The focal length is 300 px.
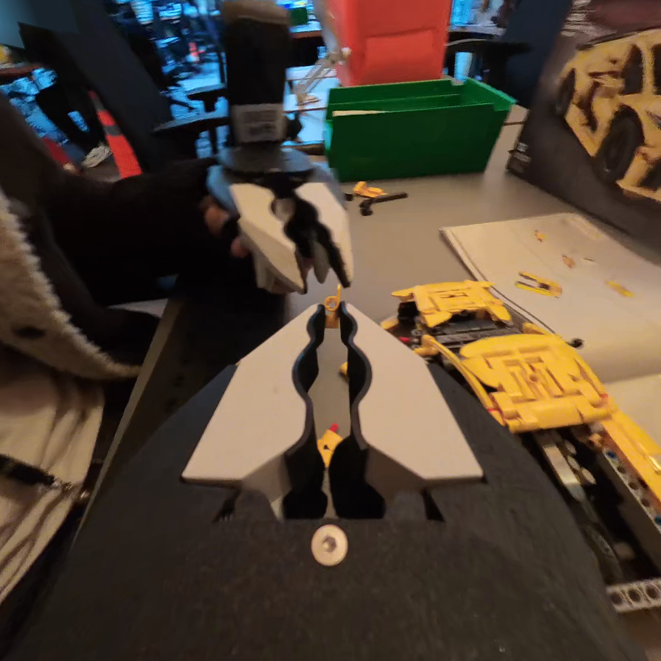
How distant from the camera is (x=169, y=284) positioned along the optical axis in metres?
0.409

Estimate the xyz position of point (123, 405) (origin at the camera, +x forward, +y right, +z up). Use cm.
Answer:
(28.8, -19.8, -7.3)

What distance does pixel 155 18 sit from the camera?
3995mm

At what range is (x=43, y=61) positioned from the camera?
2177 mm

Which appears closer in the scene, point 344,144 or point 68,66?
point 344,144

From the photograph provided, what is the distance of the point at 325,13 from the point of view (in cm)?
74.6

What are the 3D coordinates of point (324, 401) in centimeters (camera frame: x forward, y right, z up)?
(24.6, -0.5, -6.0)

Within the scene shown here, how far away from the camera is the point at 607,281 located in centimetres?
31.0

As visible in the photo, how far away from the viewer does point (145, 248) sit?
0.340 metres

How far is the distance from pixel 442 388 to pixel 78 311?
1.024 feet

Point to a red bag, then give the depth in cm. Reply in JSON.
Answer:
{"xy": [387, 38], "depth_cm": 83.3}

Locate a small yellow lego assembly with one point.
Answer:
(331, 304)

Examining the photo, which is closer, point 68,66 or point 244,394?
point 244,394

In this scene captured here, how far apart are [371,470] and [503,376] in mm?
141

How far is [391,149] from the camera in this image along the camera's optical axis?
0.504 metres

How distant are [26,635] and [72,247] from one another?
319 millimetres

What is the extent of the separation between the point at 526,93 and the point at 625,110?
33.21 inches

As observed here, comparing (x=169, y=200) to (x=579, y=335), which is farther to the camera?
(x=169, y=200)

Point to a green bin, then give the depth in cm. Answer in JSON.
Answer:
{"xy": [414, 135], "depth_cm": 48.9}

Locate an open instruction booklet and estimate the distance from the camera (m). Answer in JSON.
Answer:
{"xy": [558, 270], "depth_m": 0.336}

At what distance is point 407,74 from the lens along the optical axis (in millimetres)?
888
